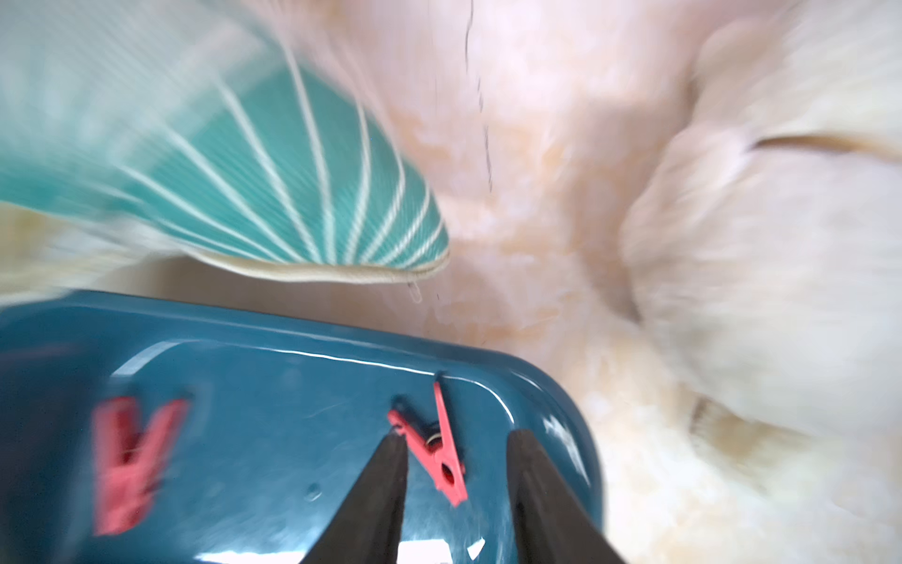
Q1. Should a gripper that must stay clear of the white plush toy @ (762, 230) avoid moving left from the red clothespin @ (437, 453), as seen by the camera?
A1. no

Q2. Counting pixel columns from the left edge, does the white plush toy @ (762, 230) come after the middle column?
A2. yes

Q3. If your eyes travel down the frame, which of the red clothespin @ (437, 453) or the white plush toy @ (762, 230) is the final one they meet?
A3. the red clothespin

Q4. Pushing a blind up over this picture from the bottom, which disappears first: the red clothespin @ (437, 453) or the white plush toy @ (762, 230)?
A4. the red clothespin

